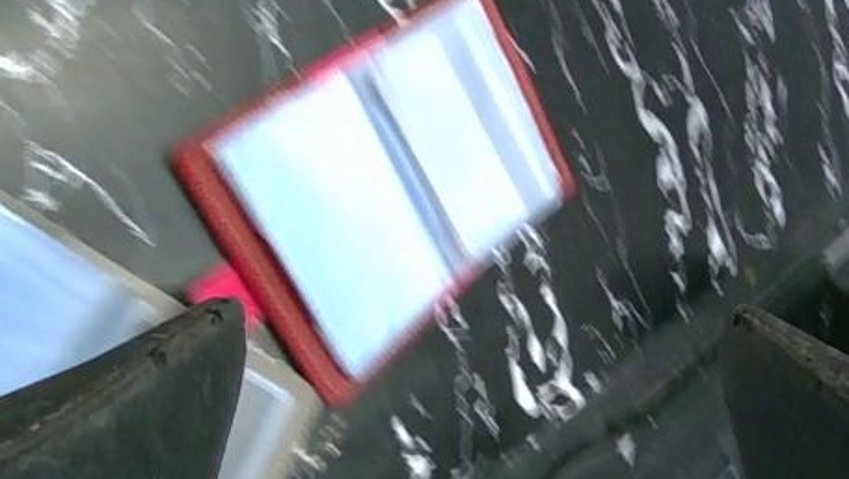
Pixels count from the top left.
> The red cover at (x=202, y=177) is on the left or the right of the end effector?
Left.
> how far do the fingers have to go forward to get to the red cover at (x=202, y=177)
Approx. 9.1 centimetres.
